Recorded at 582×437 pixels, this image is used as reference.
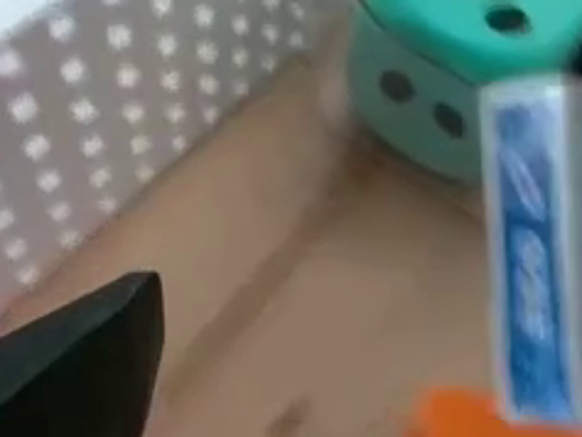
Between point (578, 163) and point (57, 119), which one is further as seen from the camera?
point (57, 119)

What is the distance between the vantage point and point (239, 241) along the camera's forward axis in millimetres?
332

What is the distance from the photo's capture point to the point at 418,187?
350 millimetres

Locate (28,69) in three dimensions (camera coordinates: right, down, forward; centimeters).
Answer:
(-7.7, -4.4, 24.1)

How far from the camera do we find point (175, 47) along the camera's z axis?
0.958 feet

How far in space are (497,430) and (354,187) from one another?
4.93 inches

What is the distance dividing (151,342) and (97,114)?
0.621 ft

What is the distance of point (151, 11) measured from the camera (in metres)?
0.270

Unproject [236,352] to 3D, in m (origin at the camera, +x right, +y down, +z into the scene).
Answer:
(-0.020, 0.050, 0.308)

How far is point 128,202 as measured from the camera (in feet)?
1.106

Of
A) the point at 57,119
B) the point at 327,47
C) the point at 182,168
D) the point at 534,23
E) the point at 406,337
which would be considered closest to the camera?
the point at 57,119

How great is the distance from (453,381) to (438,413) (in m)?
0.039

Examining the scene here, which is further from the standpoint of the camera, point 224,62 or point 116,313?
point 224,62

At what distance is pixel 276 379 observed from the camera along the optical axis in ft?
0.995

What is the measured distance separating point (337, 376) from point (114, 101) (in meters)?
0.130

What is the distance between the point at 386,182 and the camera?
0.351 metres

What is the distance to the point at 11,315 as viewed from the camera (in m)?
0.311

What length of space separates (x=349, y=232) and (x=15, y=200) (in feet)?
0.434

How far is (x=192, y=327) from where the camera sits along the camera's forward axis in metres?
0.312

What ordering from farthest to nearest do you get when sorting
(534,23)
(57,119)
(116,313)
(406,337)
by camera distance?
1. (406,337)
2. (534,23)
3. (57,119)
4. (116,313)

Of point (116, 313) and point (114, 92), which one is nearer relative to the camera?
point (116, 313)

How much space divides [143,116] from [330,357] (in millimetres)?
115

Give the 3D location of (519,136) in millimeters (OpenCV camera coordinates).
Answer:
(45, -16, 152)
